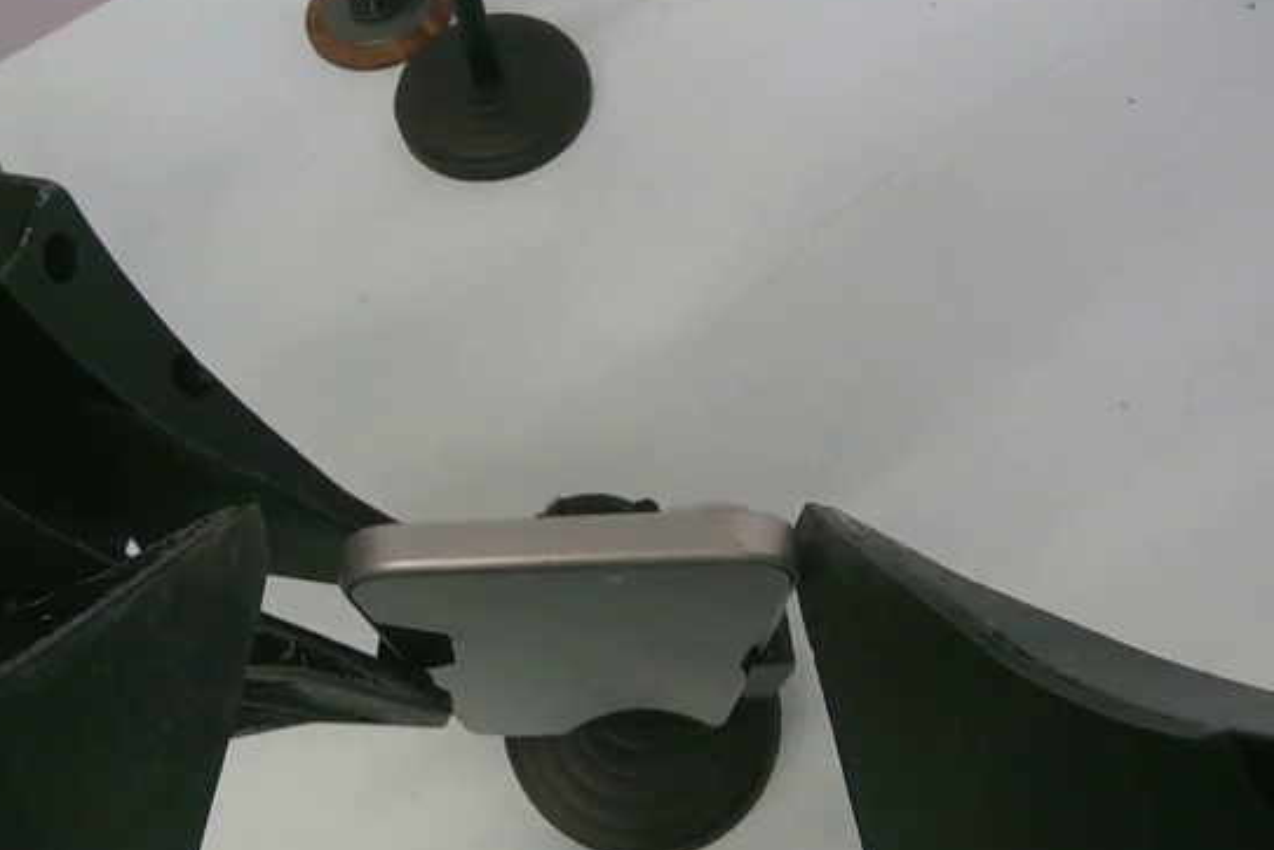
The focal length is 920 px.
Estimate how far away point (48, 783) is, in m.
0.084
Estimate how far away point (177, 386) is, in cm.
16.7
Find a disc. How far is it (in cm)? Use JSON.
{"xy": [383, 22], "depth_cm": 55.1}
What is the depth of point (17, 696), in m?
0.080
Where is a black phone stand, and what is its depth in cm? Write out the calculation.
Pixel: (646, 790)
Edge pixels: (545, 818), (779, 720)
Span in pixels = sqrt((779 - 545)^2 + (818 - 720)^2) = 254 px
Actual span ≈ 9.9 cm
Distance = focal length * actual span / span in pixels = 920 * 9.9 / 254 = 35.9 cm
